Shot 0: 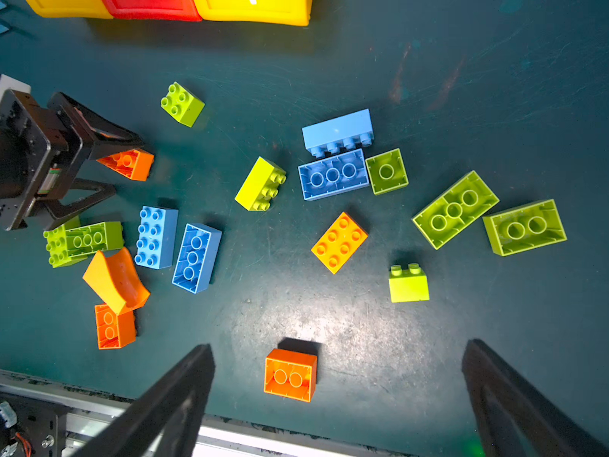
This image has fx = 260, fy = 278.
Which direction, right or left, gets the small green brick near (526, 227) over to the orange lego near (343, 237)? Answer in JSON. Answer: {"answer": "left"}
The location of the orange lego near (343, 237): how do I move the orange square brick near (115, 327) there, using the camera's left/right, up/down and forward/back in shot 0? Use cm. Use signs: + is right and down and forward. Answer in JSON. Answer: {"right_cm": 26.3, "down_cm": -10.4, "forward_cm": -5.5}
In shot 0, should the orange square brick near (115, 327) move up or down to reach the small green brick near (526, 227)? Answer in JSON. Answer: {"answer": "up"}
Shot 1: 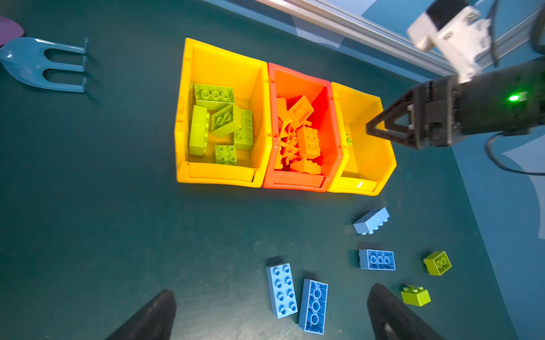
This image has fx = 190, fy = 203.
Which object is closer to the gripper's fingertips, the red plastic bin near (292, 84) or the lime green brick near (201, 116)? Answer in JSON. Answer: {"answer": "lime green brick"}
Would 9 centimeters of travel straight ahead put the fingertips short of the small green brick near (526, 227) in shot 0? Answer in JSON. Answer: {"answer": true}
